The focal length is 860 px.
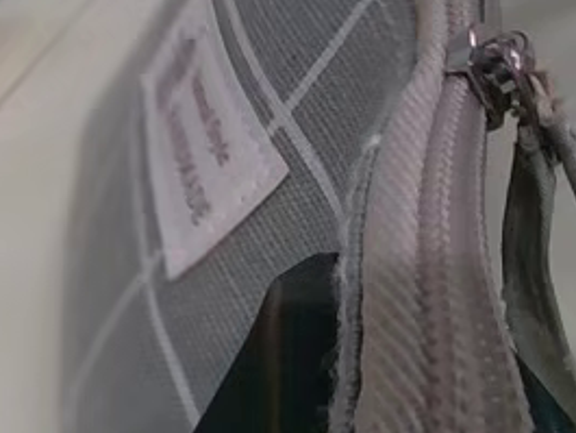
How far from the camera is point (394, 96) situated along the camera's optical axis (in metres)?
0.09

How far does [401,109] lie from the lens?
8.4 centimetres

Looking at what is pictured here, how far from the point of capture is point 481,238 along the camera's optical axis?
72 millimetres

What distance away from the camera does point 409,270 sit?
0.223 ft

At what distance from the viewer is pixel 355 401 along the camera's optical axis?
6.4cm

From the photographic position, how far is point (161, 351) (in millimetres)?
144

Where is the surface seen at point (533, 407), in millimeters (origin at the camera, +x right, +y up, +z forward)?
(19, -15, 66)

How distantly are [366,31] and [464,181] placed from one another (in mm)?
47

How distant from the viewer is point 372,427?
6.1 centimetres

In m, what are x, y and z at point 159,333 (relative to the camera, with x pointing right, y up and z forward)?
(-0.022, -0.020, 0.148)

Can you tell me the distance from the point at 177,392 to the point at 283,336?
67 millimetres

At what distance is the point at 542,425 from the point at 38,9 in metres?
0.38

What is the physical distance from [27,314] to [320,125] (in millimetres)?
137

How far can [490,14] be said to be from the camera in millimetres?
99

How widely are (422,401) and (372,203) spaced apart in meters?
0.02

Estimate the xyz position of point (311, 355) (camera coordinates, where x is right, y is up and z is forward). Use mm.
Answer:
(2, -11, 69)

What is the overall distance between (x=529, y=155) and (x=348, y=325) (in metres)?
0.04

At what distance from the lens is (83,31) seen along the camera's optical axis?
1.190 feet
